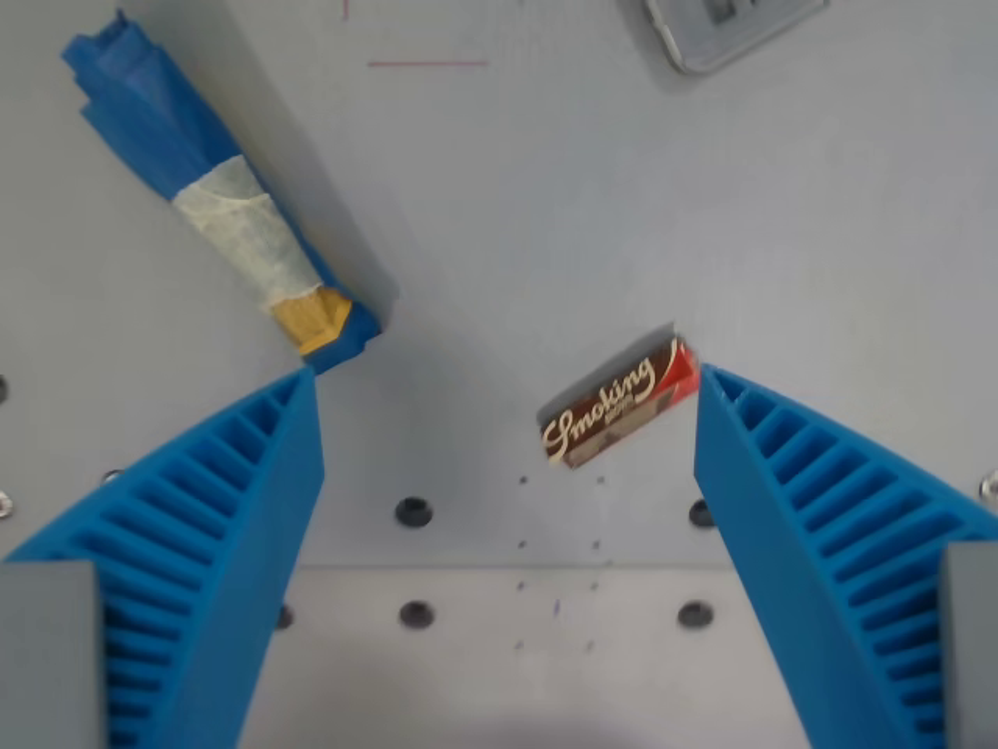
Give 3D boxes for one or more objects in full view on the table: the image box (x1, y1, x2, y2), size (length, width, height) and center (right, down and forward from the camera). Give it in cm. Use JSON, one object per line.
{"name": "brown rolling paper pack", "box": [541, 335, 700, 468], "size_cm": [7.6, 2.1, 2.4], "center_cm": [5.4, 1.3, 41.3]}

